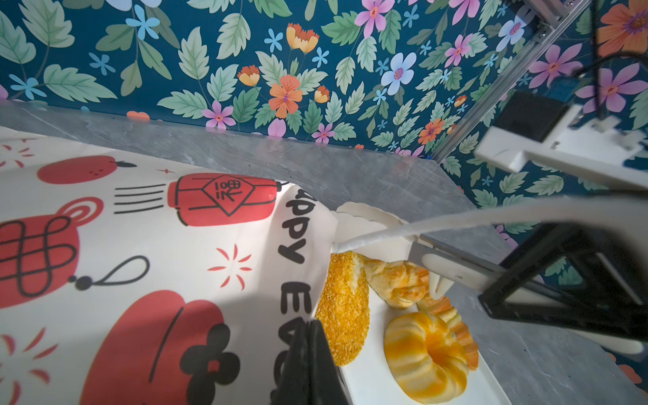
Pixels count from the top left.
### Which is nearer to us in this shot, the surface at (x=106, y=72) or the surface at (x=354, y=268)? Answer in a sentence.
Pretty sure it's the surface at (x=354, y=268).

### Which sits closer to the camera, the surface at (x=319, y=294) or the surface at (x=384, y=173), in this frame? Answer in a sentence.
The surface at (x=319, y=294) is nearer the lens.

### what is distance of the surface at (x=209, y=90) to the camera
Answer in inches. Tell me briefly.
16.1 in from the camera.

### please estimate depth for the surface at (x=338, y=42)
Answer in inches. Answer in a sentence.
It's 16.8 in away.

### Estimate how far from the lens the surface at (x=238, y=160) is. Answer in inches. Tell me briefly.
Depth: 15.8 in.

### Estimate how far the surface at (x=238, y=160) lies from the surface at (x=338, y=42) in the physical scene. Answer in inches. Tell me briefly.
Best guess: 11.1 in.

